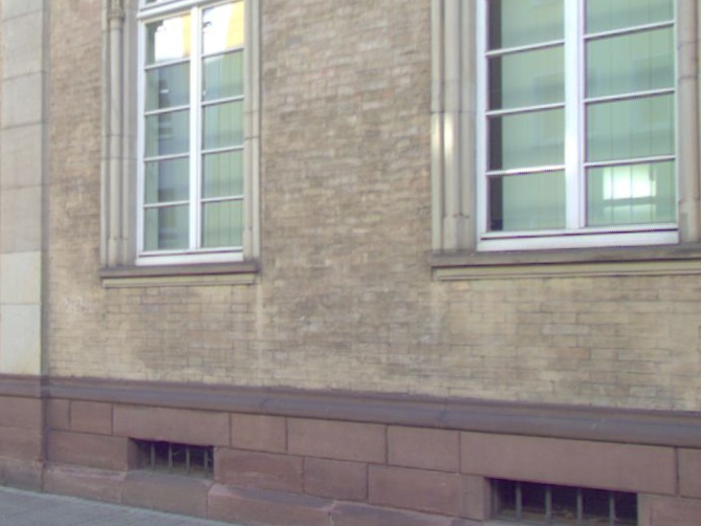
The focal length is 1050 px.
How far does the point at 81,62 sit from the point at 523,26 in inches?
135

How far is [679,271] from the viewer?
19.9 feet

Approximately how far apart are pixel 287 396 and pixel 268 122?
1872 mm

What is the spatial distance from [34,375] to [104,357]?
0.73 metres

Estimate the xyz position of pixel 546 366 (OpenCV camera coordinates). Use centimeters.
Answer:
(107, 58, 641)

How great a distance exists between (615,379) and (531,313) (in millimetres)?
577

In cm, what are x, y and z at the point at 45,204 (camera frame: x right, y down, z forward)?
(-253, -48, 848)

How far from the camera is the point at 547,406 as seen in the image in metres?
6.37

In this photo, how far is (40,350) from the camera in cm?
840

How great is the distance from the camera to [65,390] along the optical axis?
8.35m

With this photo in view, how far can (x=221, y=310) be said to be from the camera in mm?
7561

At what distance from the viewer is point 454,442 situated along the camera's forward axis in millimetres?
6580

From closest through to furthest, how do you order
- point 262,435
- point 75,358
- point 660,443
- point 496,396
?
point 660,443, point 496,396, point 262,435, point 75,358

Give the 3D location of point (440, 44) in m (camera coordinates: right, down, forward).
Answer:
(0.51, -1.31, 6.76)

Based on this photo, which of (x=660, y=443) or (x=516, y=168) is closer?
(x=660, y=443)

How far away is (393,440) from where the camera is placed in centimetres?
674

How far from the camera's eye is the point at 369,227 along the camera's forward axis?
22.9 ft

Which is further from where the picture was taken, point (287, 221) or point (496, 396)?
point (287, 221)

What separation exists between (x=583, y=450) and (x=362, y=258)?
1.78 meters

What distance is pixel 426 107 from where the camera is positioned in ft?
22.5

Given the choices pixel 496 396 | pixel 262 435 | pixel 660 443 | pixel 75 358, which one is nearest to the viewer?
pixel 660 443

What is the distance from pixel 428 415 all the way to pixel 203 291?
6.39 feet
